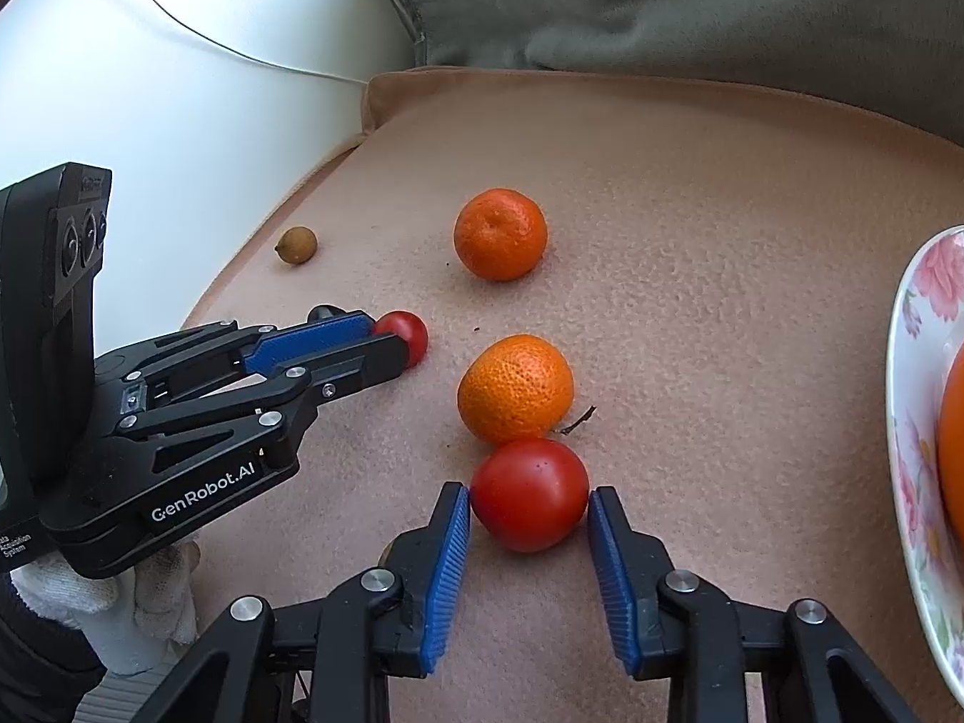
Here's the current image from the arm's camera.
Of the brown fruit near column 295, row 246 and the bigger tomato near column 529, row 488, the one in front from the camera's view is the bigger tomato.
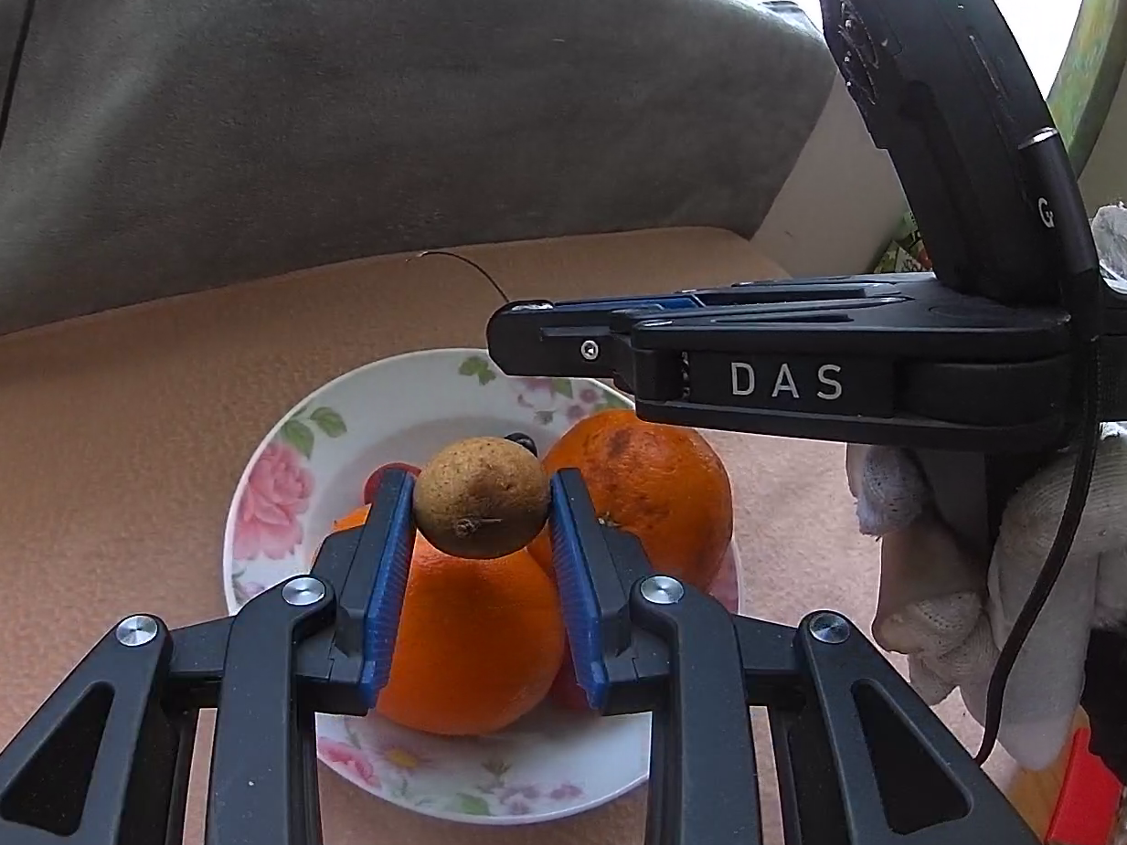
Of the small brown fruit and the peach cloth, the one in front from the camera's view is the small brown fruit.
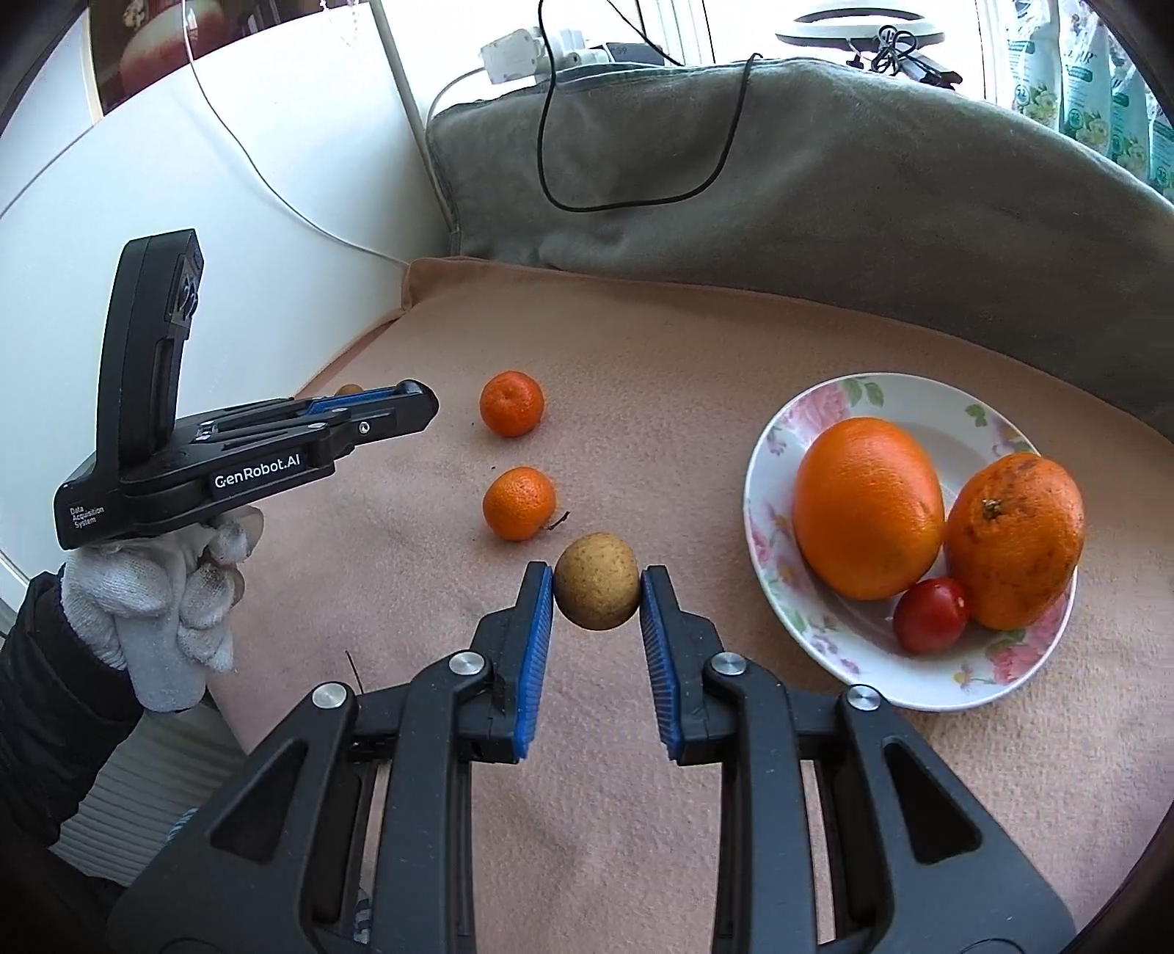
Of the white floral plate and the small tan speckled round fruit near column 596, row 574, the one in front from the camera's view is the small tan speckled round fruit.
